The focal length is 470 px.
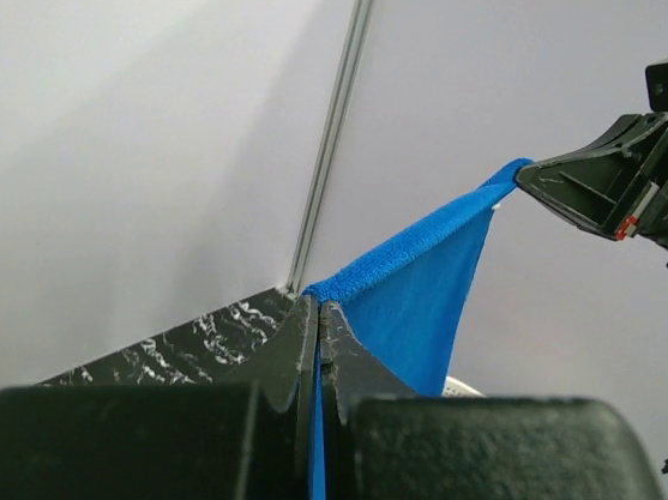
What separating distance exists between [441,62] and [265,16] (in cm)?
34.0

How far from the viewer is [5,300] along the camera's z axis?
70.0 centimetres

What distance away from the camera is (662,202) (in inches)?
14.10

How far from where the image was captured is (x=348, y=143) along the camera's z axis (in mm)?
1066

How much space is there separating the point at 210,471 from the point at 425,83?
3.181 feet

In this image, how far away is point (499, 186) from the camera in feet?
1.135

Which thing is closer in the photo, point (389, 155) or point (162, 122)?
point (162, 122)

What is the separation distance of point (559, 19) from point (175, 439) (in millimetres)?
898

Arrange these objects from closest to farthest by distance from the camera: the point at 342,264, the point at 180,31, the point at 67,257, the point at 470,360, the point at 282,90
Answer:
the point at 180,31, the point at 67,257, the point at 282,90, the point at 470,360, the point at 342,264

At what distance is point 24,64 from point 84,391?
2.263ft

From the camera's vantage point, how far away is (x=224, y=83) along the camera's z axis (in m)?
0.804

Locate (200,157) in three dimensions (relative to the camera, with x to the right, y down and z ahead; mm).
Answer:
(-243, -169, 846)

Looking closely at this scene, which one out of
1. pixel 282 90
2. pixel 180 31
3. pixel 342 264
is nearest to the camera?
pixel 180 31

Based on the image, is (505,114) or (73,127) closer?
(73,127)

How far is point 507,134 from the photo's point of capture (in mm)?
845

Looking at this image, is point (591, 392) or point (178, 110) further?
point (591, 392)

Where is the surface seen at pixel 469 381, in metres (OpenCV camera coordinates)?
(0.291, 0.284, 1.011)

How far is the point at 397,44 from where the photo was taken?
93.5cm

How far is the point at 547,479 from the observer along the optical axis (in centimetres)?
3.1

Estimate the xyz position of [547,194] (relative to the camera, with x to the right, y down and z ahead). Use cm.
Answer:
(17.1, -4.4, 37.5)

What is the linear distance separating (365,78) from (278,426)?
40.56 inches

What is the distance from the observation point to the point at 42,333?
0.781m

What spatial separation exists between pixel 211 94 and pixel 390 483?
84.0 centimetres
